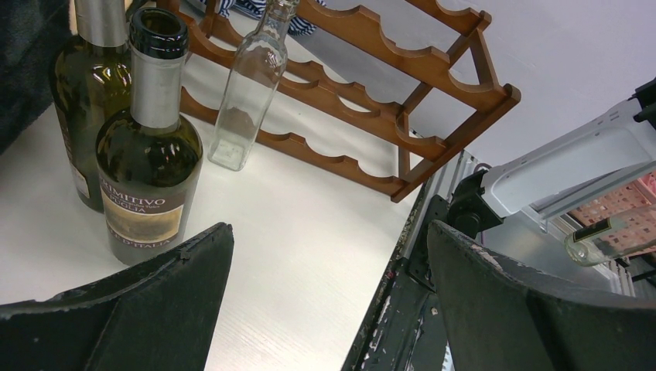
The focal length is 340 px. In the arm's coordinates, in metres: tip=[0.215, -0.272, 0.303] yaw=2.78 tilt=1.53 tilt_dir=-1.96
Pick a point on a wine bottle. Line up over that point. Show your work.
Wine bottle: at (152, 185)
Going straight down, the gripper lands at: (222, 350)
Gap right in the picture ≈ -0.092 m
Gap up in the picture ≈ 0.071 m
Picture right, in the arm's axes = (cos(yaw), sin(yaw)) = (cos(2.78), sin(2.78)) = (-0.935, 0.354)
Picture up, in the arm's axes = (-sin(yaw), cos(yaw)) = (-0.354, -0.935)
Move = gap right * picture right + gap up * picture up = -0.092 * (-0.935, 0.354) + 0.071 * (-0.354, -0.935) = (0.061, -0.099) m
Goal = tip + move = (0.215, -0.272) + (0.061, -0.099) = (0.276, -0.371) m
Length of the move = sqrt(0.061^2 + (-0.099)^2) = 0.116 m
Lined up before the move (within 0.02 m)? 0.116 >= 0.02, so no
